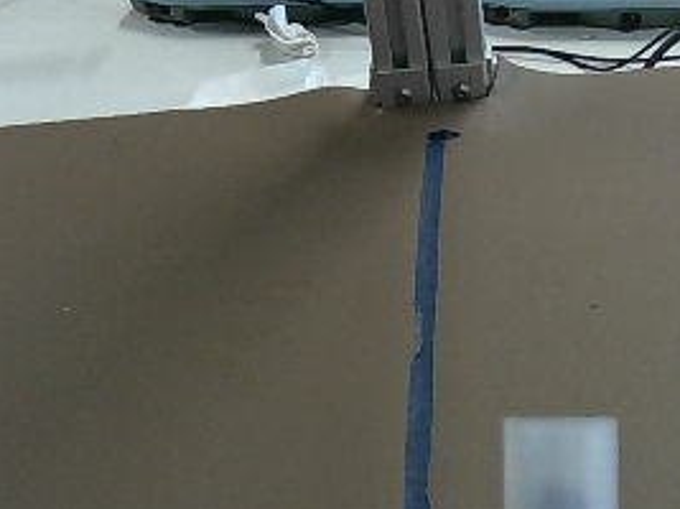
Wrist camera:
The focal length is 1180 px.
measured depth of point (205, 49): 103 centimeters
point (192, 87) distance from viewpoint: 97 centimeters
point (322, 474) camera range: 45 centimeters
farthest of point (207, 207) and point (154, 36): point (154, 36)
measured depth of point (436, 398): 48 centimeters
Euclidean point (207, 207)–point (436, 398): 20 centimeters
